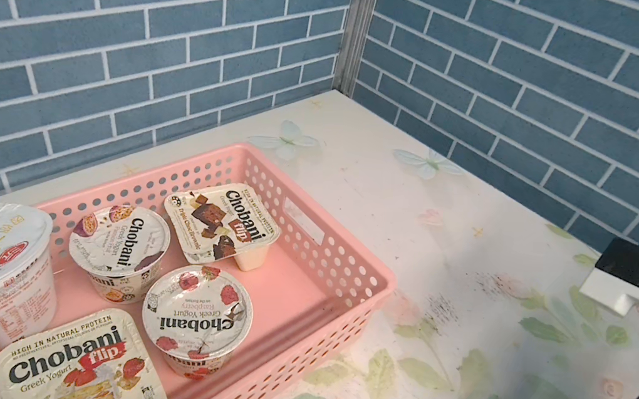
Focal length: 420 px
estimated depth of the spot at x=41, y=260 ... 31.9 centimeters
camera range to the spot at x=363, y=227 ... 56.7 centimeters
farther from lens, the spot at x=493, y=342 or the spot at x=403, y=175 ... The spot at x=403, y=175
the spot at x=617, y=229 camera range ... 66.2 centimeters
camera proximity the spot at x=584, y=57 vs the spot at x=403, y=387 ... The spot at x=403, y=387
